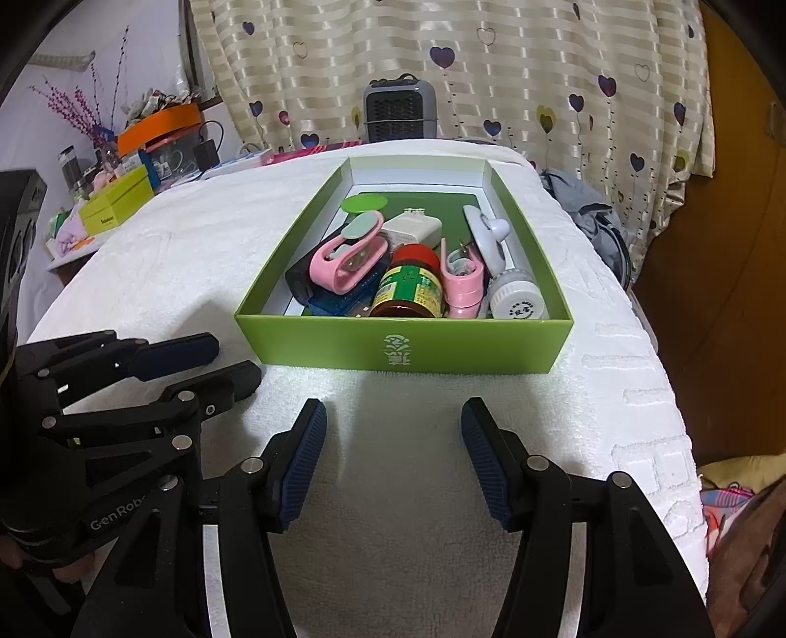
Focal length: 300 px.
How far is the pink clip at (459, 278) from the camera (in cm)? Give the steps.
True size ≈ 2.0 cm
Opposite edges: (441, 278), (483, 278)
Apparent size = 483 − 441 = 42 px
Distance from the camera = focal length × true size / apparent size = 300 × 2.0 / 42 = 14.3 cm
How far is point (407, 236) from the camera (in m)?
0.175
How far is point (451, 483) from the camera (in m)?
0.102
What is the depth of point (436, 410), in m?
0.125
